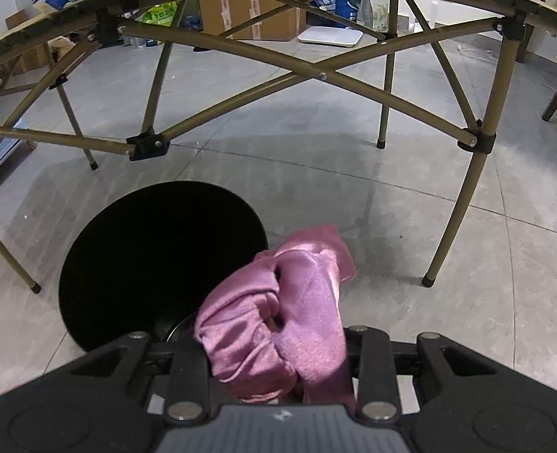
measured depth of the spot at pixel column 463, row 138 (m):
0.329
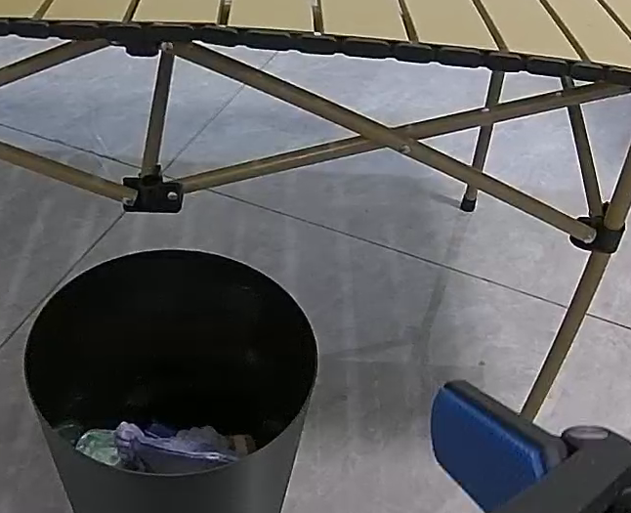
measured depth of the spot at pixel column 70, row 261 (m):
0.960
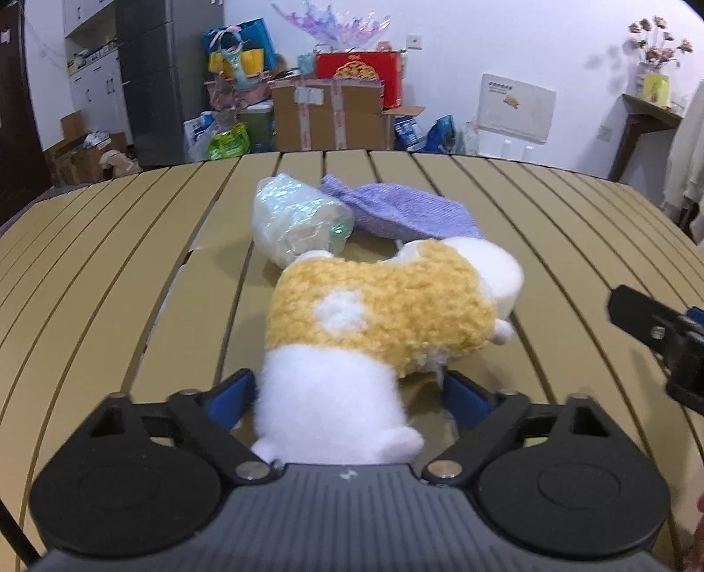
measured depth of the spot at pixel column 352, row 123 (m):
1.263
